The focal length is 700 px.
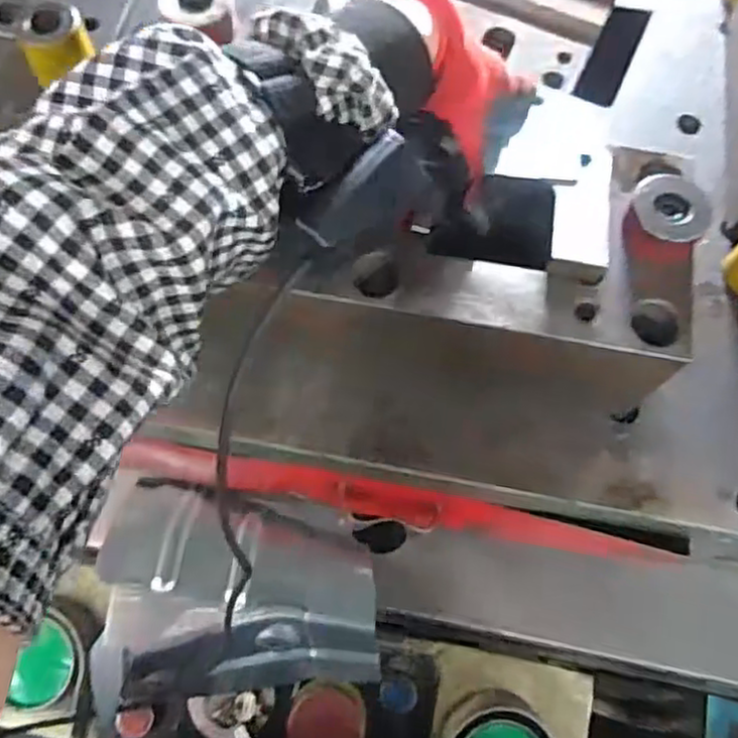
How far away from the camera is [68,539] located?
0.691 feet

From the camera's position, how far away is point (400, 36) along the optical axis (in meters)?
0.319

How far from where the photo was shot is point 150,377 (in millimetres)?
226

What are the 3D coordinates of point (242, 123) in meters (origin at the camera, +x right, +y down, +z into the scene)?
(-0.049, -0.095, 0.268)

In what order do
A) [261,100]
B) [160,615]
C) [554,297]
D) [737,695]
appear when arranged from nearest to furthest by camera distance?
[261,100] < [554,297] < [160,615] < [737,695]

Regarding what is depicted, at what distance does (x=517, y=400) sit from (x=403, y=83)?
24.6cm

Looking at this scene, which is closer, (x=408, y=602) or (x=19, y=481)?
(x=19, y=481)

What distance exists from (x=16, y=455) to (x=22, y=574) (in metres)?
0.032

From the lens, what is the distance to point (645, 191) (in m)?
0.403

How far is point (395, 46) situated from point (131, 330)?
18.5 centimetres

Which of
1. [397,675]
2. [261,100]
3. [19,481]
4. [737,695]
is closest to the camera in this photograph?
[19,481]

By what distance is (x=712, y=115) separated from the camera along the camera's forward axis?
57.6cm

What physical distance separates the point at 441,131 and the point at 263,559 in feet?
1.050

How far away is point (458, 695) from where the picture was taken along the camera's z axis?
56.2cm

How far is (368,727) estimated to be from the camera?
1.777 feet

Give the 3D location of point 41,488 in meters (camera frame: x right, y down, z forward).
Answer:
(-0.092, 0.033, 0.195)

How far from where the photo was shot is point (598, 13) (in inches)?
26.92

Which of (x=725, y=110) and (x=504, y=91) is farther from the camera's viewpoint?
(x=725, y=110)

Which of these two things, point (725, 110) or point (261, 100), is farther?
point (725, 110)

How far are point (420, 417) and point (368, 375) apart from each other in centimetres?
4.8

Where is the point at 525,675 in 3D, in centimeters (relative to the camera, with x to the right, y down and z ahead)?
(12.4, 24.4, 55.8)

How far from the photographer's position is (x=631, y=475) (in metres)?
0.466

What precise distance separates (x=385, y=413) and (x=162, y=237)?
0.287 meters
